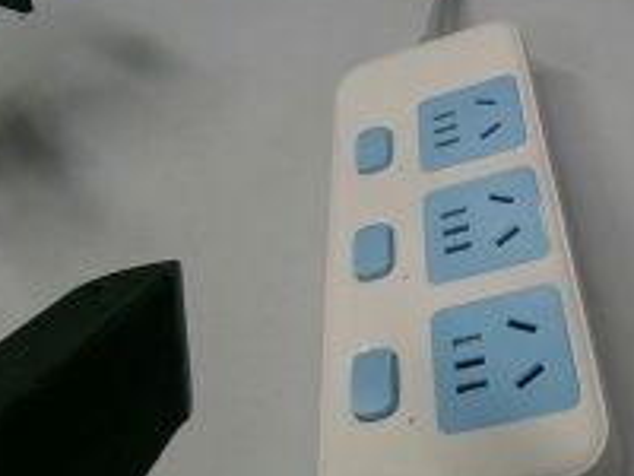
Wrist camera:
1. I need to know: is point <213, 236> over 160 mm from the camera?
Yes
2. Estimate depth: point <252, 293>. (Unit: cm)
Maybe 25.7 cm.
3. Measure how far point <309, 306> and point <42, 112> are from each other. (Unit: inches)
Roughly 9.9 in.
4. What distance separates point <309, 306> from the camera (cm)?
Close to 24.0 cm.
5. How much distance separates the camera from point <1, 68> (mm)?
485 mm.
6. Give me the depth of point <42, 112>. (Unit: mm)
Its depth is about 421 mm.
